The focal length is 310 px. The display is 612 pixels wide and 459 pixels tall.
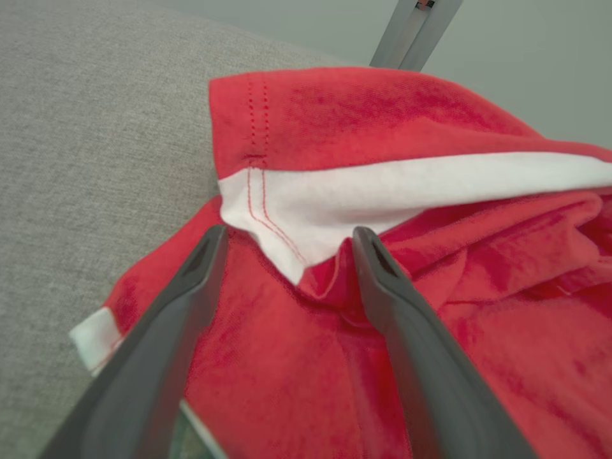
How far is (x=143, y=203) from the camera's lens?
11.5 centimetres

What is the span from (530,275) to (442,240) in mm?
34

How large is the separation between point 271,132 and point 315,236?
0.039m

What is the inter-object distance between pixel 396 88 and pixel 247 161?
0.062m

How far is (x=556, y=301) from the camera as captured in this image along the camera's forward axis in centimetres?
14.7

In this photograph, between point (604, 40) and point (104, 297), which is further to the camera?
point (604, 40)

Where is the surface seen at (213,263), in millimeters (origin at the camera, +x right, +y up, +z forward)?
(-26, -10, 85)

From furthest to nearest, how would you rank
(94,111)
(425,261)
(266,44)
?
(266,44), (94,111), (425,261)

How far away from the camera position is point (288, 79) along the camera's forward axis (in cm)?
10.4

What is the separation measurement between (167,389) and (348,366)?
5.6cm

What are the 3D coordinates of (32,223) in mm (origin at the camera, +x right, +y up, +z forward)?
(-94, 2, 98)

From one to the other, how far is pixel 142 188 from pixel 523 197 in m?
0.145

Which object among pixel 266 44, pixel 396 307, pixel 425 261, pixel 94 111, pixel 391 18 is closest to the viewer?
pixel 396 307

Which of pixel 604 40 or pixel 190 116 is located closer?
pixel 190 116

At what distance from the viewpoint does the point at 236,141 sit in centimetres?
10.2

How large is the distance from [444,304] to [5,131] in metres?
0.186

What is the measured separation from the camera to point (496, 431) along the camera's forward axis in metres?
0.054

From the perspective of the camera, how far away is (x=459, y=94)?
12.7 cm

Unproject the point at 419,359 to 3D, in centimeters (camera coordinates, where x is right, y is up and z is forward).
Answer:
(2.3, -2.7, 6.7)

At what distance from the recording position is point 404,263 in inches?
4.51

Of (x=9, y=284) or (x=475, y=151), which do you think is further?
(x=475, y=151)

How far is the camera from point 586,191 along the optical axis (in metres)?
0.126

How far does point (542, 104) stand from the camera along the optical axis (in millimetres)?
650
